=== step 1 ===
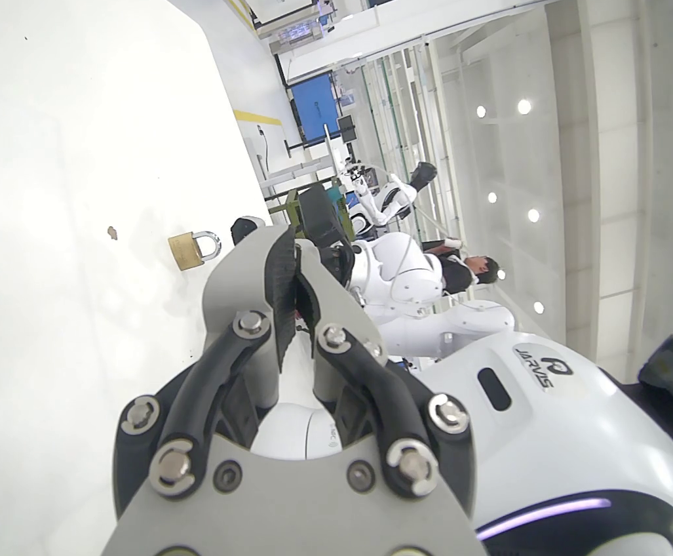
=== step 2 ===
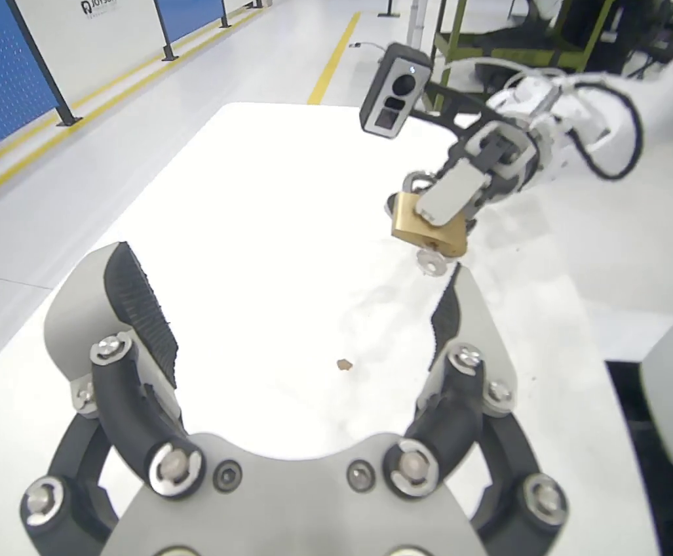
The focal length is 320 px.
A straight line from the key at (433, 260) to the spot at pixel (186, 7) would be 425.6 centimeters long.
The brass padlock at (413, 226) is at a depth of 18.4 centimeters.
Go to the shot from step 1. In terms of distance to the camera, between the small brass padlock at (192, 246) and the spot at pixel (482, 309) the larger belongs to the spot at pixel (482, 309).
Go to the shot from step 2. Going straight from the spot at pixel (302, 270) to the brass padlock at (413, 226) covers 20.6 centimeters.
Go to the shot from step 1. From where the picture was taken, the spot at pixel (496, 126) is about 473.5 centimeters away.
